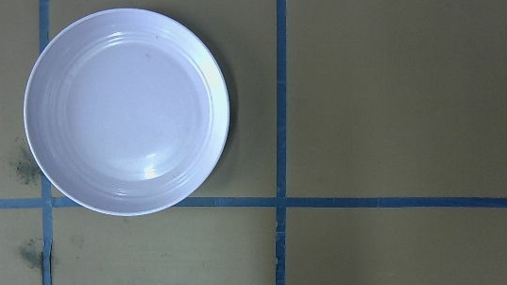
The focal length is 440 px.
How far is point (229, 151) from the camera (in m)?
0.45
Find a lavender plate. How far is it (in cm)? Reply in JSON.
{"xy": [127, 111], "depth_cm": 44.3}
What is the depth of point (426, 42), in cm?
43.8
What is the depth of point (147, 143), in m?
0.45
